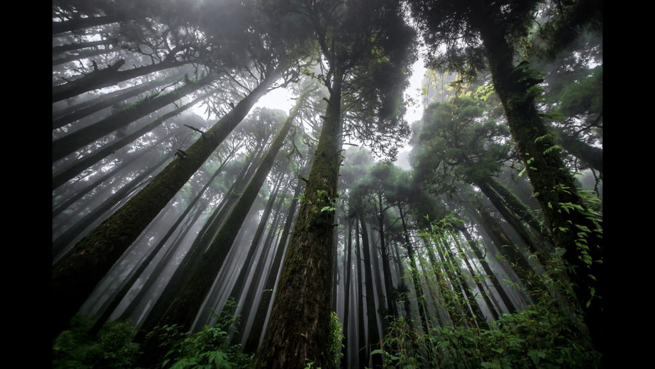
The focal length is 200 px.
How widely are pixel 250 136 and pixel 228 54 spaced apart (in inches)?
276

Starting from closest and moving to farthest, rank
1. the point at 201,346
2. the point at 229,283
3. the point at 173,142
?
the point at 201,346 < the point at 173,142 < the point at 229,283

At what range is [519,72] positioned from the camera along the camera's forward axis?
15.5ft

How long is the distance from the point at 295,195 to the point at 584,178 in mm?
30394

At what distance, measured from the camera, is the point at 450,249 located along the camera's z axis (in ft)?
14.4

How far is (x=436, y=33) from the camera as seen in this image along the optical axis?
7.28m

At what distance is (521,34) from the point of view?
598 cm

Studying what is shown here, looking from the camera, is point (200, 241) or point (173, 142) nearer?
point (200, 241)

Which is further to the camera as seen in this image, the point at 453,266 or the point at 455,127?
the point at 455,127

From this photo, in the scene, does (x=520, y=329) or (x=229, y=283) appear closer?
(x=520, y=329)

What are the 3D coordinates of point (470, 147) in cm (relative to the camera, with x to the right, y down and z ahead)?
(694, -179, 971)

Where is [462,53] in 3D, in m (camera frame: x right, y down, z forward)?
(5.08, -4.91, 7.51)

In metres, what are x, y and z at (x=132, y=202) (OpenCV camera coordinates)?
(-4.08, 0.37, 4.19)

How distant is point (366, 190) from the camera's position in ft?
36.4

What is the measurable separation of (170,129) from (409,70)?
71.2ft

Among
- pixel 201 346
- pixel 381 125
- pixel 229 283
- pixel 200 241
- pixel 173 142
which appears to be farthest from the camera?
pixel 229 283

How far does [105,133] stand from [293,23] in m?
9.47

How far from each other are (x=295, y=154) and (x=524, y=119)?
11.9m

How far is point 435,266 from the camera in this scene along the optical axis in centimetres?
409

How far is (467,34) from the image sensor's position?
22.7 ft

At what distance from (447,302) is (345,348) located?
5.85m

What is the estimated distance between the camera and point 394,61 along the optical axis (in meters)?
7.64

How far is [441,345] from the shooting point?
2705mm
